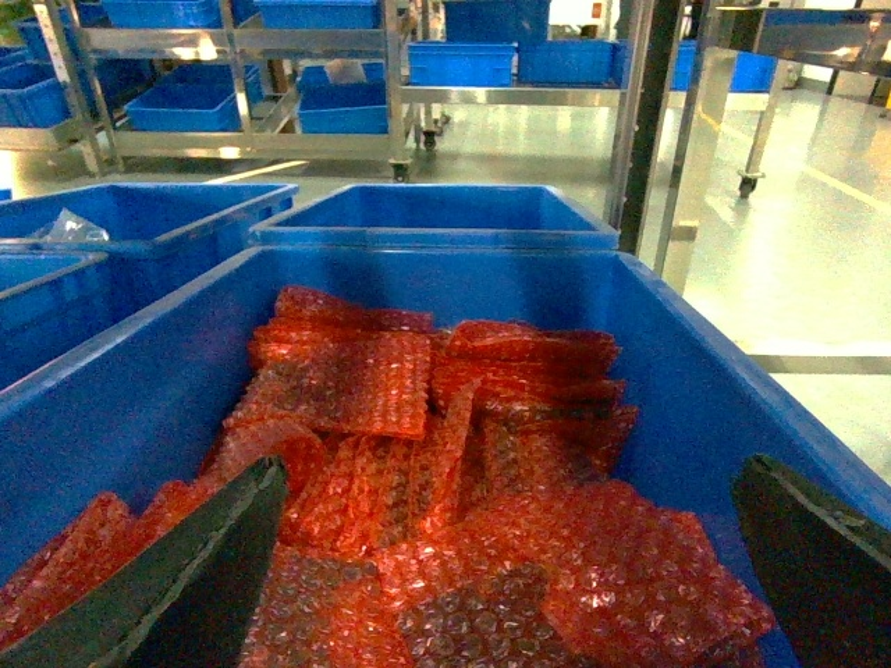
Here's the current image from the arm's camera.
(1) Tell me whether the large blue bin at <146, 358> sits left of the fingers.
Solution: yep
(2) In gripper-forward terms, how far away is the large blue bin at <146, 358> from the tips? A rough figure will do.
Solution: 0.20 m
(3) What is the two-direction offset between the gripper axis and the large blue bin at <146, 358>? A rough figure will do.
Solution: left: 0.19 m and down: 0.10 m
